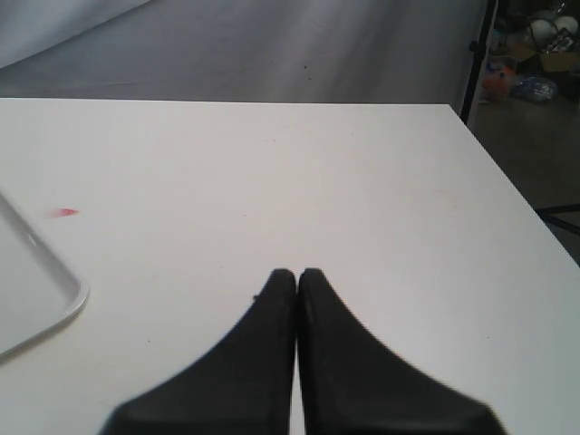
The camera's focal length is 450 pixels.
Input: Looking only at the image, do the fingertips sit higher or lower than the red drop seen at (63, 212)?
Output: lower
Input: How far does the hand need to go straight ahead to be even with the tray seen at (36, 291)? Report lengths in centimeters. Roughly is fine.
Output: 23
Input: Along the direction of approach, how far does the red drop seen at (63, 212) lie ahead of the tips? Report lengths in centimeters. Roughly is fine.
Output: 34
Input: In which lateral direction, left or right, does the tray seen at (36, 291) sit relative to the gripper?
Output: left
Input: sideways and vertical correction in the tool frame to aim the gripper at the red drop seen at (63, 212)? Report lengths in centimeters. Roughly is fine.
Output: 23 left, 10 down
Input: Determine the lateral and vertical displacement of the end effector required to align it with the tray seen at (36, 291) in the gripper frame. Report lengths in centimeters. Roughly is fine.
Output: 21 left, 13 down
